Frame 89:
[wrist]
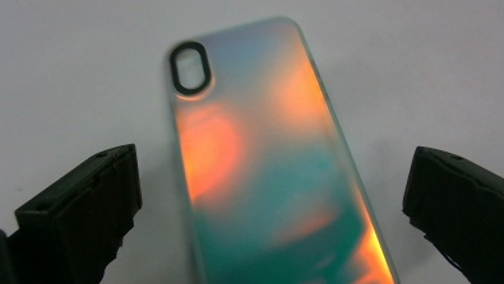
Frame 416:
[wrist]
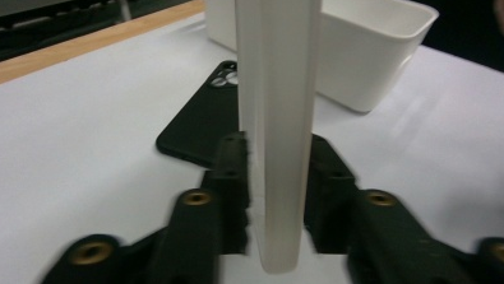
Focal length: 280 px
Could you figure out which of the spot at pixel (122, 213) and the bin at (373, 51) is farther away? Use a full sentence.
Comparing the bin at (373, 51) and the spot at pixel (122, 213), the more distant object is the bin at (373, 51).
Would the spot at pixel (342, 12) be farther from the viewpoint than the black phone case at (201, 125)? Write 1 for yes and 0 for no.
1
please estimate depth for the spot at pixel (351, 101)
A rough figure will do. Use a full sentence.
The distance from the camera to the spot at pixel (351, 101) is 31 cm.
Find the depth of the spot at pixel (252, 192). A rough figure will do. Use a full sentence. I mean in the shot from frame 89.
The camera is separated from the spot at pixel (252, 192) by 13 cm.
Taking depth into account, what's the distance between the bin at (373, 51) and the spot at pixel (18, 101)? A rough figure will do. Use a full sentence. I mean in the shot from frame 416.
The distance from the bin at (373, 51) to the spot at pixel (18, 101) is 37 cm.
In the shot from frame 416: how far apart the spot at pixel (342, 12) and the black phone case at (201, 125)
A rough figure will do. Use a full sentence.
The straight-line distance between the spot at pixel (342, 12) and the black phone case at (201, 125) is 24 cm.
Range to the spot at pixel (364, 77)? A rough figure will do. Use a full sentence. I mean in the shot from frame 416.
The picture puts the spot at pixel (364, 77) at a depth of 28 cm.
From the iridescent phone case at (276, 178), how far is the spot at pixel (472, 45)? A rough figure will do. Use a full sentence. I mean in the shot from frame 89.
Going straight from the iridescent phone case at (276, 178) to the spot at pixel (472, 45) covers 13 cm.
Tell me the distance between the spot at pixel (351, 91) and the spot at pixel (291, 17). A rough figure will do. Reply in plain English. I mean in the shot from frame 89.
Straight-line distance, the spot at pixel (351, 91) to the spot at pixel (291, 17): 6 cm.
